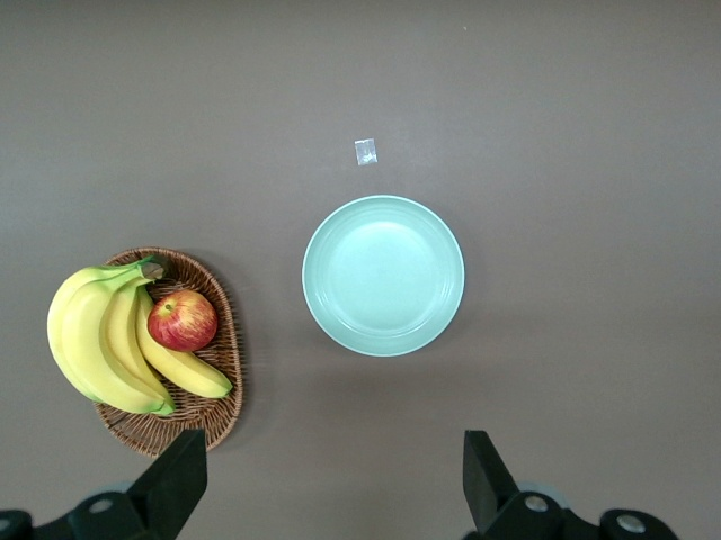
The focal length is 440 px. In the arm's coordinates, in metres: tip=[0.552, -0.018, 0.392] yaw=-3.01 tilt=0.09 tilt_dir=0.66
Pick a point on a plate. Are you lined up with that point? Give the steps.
Plate: at (384, 276)
Where the gripper would land: (379, 283)
Error right in the image ≈ 0.007 m
Error up in the image ≈ 0.009 m
Image right, in the arm's axes = (cos(yaw), sin(yaw)) = (cos(-3.01), sin(-3.01)) = (-0.991, -0.131)
Image up, in the arm's axes = (-sin(yaw), cos(yaw)) = (0.131, -0.991)
Move = error right × image right + error up × image up = 0.007 × (-0.991, -0.131) + 0.009 × (0.131, -0.991) = (-0.006, -0.010) m
Target = tip + move = (0.552, -0.018) + (-0.006, -0.010) = (0.546, -0.028) m
Length of the move = √((-0.006)² + (-0.010)²) = 0.012 m
Lined up (within 0.02 m)? 0.012 < 0.02, so yes
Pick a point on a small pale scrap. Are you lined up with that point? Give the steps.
Small pale scrap: at (366, 156)
Where the gripper would land: (379, 283)
Error right in the image ≈ -0.013 m
Error up in the image ≈ 0.157 m
Image right, in the arm's axes = (cos(yaw), sin(yaw)) = (cos(-3.01), sin(-3.01)) = (-0.991, -0.131)
Image up, in the arm's axes = (-sin(yaw), cos(yaw)) = (0.131, -0.991)
Move = error right × image right + error up × image up = -0.013 × (-0.991, -0.131) + 0.157 × (0.131, -0.991) = (0.033, -0.154) m
Target = tip + move = (0.552, -0.018) + (0.033, -0.154) = (0.585, -0.172) m
Length of the move = √(0.033² + (-0.154)²) = 0.157 m
Lined up (within 0.02 m)? 0.157 ≥ 0.02, so no
